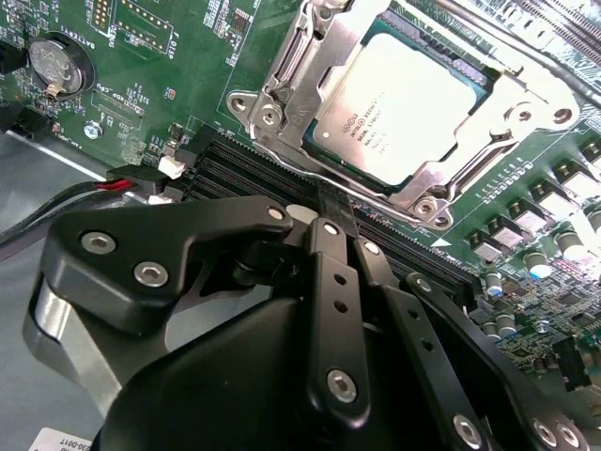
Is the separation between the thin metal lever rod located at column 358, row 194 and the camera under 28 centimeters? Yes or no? yes
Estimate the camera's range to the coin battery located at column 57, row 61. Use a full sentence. The coin battery located at column 57, row 61 is at a depth of 13.5 centimeters.
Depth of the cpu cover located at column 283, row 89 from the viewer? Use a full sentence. Seen from the camera, the cpu cover located at column 283, row 89 lies at a depth of 12.7 centimeters.
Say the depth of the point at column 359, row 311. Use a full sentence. The distance between the lens and the point at column 359, row 311 is 8.6 centimeters.
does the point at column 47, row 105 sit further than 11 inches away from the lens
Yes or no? no
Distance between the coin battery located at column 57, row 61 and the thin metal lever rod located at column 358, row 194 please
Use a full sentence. Going straight from the coin battery located at column 57, row 61 to the thin metal lever rod located at column 358, row 194 covers 12.4 centimeters.
